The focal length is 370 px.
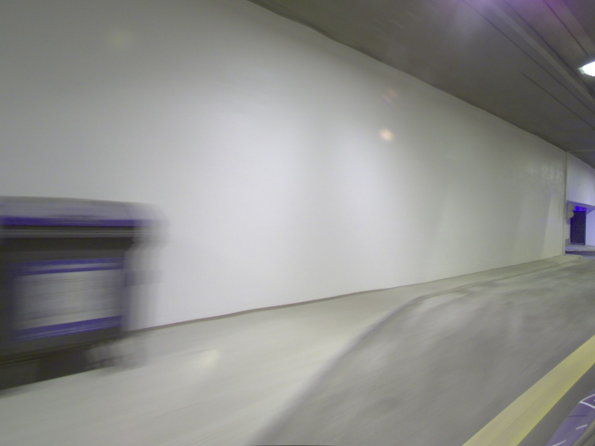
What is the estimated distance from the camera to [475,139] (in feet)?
32.1

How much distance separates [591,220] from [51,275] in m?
28.0

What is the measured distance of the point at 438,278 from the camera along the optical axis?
8.70m

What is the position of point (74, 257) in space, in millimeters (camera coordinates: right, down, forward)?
(-1791, 263, 2960)

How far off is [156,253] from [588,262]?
1537 cm

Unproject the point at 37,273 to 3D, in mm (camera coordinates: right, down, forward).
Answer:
(-2004, 376, 2827)

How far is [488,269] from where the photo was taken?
409 inches

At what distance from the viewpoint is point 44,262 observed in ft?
9.35

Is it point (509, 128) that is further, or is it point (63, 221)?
point (509, 128)

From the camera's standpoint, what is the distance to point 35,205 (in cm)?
292

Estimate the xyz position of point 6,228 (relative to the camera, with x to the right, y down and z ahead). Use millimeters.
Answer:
(-2108, 40, 2661)

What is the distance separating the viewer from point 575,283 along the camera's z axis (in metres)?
9.02

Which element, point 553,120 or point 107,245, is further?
point 553,120

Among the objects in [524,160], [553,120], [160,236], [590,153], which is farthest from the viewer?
[590,153]

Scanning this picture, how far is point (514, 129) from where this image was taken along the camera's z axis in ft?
37.9

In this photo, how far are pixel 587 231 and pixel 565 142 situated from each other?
1262 cm

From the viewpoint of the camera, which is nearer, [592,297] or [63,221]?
[63,221]

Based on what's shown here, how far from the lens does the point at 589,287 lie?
8.45m

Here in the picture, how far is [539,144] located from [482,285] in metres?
7.53

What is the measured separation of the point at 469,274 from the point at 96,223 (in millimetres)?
8796

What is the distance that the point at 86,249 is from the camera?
2978 mm

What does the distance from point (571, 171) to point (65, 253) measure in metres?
19.1

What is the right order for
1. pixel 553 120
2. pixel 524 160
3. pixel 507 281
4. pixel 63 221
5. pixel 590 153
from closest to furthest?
pixel 63 221, pixel 507 281, pixel 553 120, pixel 524 160, pixel 590 153
